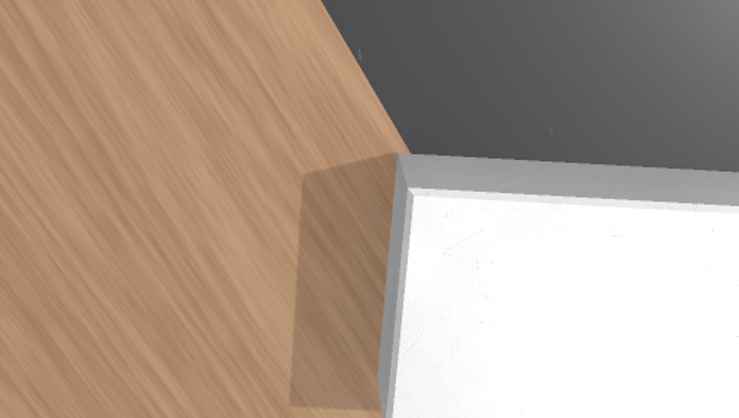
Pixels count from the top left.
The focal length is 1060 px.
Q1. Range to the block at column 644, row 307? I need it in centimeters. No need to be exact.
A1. approximately 24 centimeters

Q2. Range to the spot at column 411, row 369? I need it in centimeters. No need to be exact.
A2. approximately 24 centimeters

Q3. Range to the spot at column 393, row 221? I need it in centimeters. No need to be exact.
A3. approximately 26 centimeters

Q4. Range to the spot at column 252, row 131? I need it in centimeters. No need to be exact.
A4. approximately 26 centimeters

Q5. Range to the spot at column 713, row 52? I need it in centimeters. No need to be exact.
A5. approximately 26 centimeters

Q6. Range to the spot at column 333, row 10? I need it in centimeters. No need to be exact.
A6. approximately 25 centimeters

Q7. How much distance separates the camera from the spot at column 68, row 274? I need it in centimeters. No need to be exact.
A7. approximately 26 centimeters

